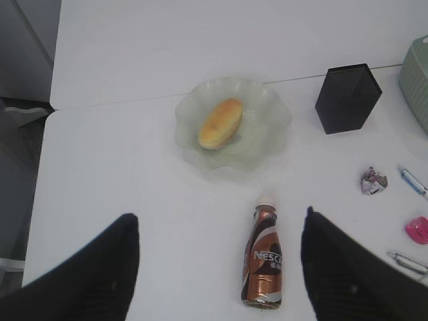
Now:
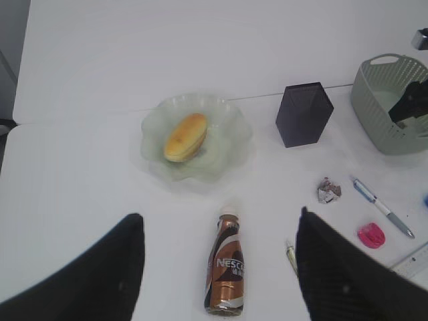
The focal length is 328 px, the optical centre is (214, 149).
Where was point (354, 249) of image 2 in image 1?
on the gripper
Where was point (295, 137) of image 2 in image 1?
[337, 123]
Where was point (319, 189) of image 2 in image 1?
[363, 180]
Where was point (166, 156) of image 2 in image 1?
[201, 143]
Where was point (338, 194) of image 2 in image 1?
[384, 186]
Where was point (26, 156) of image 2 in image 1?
[64, 142]
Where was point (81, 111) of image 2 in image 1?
[115, 96]
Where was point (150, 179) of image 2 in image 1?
[185, 166]
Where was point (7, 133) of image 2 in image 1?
[45, 116]
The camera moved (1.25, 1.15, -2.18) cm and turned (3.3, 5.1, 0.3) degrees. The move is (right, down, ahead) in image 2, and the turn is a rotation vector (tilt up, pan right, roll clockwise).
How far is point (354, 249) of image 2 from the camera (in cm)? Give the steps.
Match in image 1: it moves with the camera, so can't triangulate
Depth ≈ 9.2 cm
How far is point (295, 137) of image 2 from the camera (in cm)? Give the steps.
Match in image 1: (337, 123)
Lens distortion: small
Without the rotation = (337, 123) rotated by (-3.3, -5.1, -0.3) degrees = (304, 142)
Parallax in x = 304 - 295 = 9 px, too small to triangulate
Depth ≈ 66.4 cm
